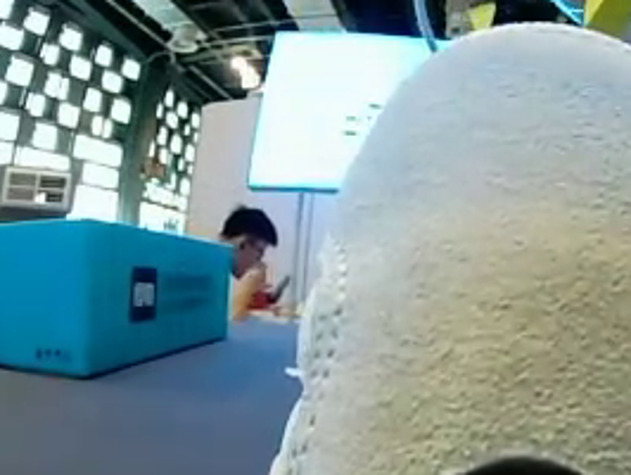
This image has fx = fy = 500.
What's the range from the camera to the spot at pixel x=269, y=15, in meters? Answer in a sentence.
It's 5.42 metres away.
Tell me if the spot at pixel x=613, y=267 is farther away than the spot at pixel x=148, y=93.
no
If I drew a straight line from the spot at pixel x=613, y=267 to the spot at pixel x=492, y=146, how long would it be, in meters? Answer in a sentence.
I'd say 0.02 metres.
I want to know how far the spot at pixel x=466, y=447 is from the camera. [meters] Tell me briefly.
Roughly 0.05 metres.
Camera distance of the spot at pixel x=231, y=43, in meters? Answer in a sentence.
I'd estimate 5.87 metres.
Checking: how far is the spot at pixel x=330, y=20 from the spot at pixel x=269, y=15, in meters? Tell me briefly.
About 0.78 metres.
